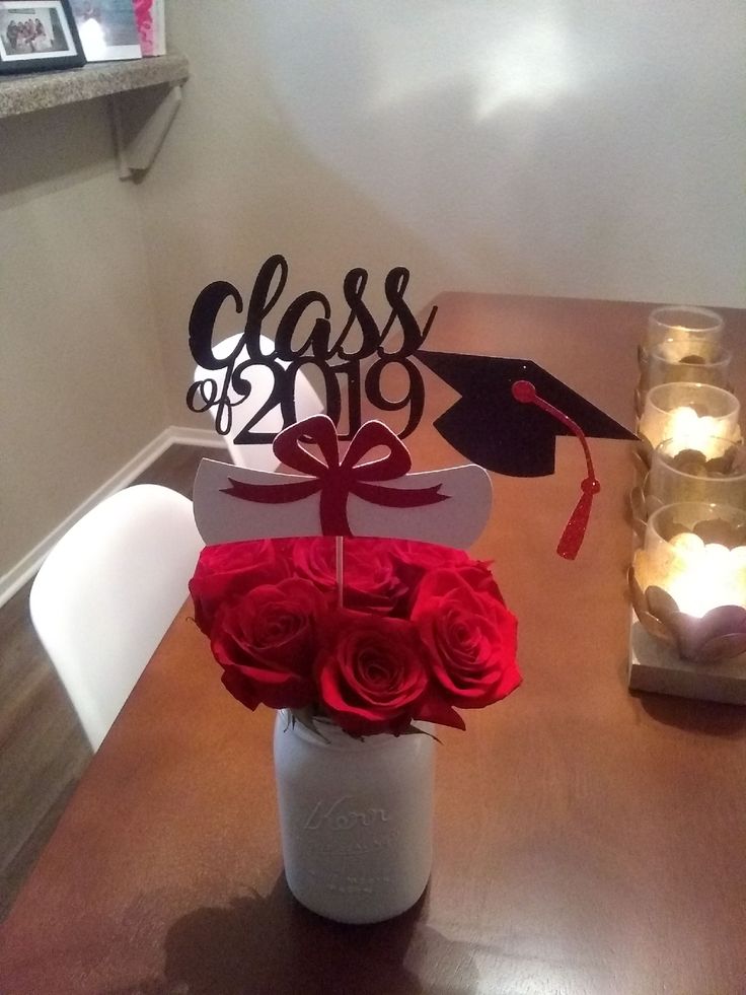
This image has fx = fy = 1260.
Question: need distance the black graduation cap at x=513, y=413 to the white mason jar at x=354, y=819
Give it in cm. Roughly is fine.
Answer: Around 25 centimetres.

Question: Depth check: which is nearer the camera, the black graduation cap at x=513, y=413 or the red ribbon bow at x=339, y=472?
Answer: The red ribbon bow.

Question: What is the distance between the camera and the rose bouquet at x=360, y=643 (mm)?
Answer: Around 626 millimetres.

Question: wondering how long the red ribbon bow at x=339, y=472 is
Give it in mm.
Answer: Around 108 millimetres.

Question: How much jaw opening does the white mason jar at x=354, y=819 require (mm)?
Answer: Around 82 millimetres.

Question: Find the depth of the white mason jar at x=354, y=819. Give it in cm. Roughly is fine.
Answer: Around 67 centimetres.

